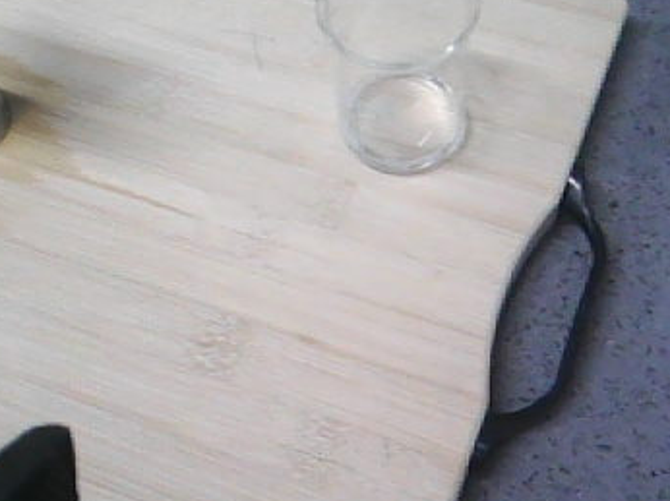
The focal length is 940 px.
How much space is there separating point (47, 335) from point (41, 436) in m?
0.196

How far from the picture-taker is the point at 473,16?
0.275 metres

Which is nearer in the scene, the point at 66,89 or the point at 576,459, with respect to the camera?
the point at 576,459

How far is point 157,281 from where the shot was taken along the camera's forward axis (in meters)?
0.306

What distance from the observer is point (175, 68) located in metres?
0.351

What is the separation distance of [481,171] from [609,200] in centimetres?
4.9

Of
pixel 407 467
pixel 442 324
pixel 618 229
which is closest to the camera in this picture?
pixel 407 467

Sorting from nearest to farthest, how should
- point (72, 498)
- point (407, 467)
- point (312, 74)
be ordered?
1. point (72, 498)
2. point (407, 467)
3. point (312, 74)

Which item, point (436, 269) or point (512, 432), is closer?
point (512, 432)

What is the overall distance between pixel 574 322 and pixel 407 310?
5.3cm

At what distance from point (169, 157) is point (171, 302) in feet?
0.187

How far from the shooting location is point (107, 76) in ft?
1.153

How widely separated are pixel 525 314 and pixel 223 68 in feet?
0.463

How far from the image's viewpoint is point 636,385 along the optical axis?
29.3cm

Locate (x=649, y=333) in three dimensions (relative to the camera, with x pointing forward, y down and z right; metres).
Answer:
(0.301, 0.027, 0.102)

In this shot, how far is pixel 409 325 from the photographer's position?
291 mm

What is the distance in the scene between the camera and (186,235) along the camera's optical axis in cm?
31.4

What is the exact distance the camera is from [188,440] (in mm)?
278

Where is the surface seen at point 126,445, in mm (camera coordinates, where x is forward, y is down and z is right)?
(278, 56, -59)

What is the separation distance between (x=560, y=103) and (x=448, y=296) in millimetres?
86

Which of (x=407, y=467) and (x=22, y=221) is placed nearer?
(x=407, y=467)

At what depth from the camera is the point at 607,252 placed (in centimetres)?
30.4

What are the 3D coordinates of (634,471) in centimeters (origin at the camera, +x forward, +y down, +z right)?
(28.0, 6.6, 8.9)
